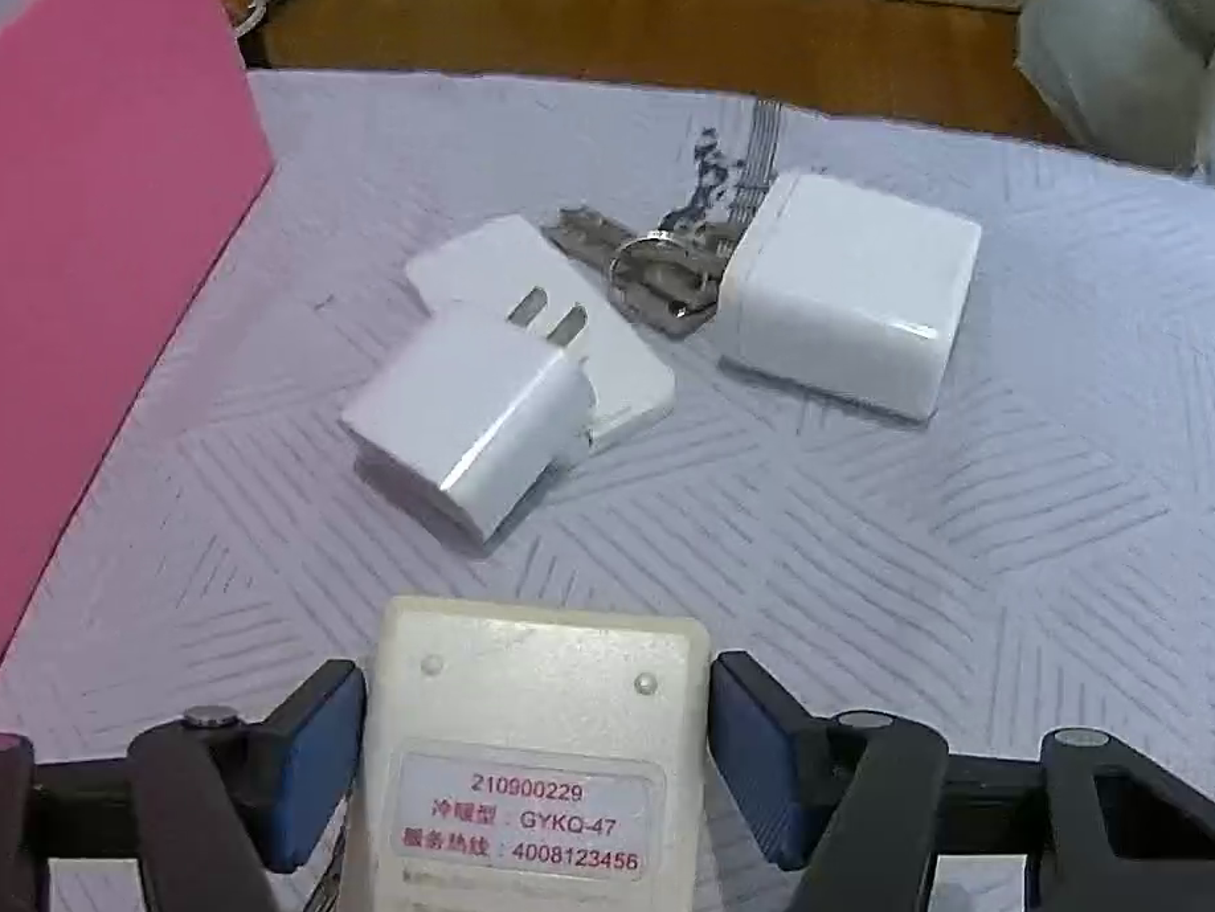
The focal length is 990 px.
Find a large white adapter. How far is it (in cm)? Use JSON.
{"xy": [853, 295], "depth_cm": 20.7}
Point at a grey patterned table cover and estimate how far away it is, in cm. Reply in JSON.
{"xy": [1078, 534], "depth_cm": 18.9}
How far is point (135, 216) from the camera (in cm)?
25.0
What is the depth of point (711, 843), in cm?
15.9
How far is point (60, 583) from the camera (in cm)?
21.9
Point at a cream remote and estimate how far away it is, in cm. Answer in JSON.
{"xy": [535, 732], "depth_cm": 12.2}
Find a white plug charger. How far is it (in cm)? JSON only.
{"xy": [469, 428], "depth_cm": 20.2}
